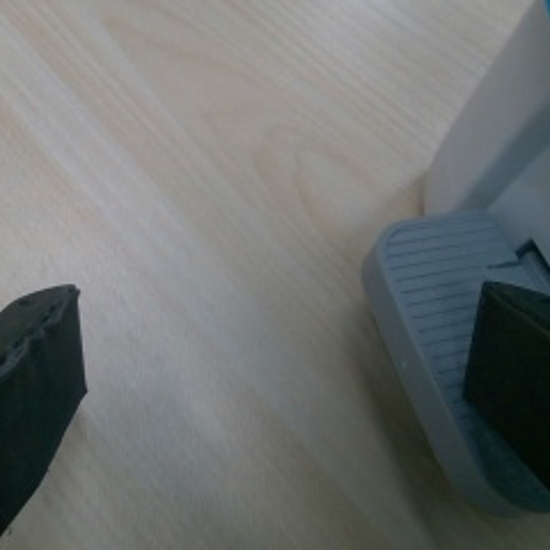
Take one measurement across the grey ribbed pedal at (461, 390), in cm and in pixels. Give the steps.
Actual span ≈ 5.7 cm
Endpoints: (461, 211), (461, 491)
Apparent span = 491 - 211 = 280 px
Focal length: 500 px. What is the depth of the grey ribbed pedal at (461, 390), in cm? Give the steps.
Distance = focal length · actual span / apparent span = 500 · 5.7 / 280 = 10.2 cm
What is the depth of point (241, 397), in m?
0.122
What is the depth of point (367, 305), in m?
0.142
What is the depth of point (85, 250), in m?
0.135
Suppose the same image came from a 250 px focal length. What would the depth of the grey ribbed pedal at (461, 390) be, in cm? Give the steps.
Distance = focal length · actual span / apparent span = 250 · 5.7 / 280 = 5.1 cm
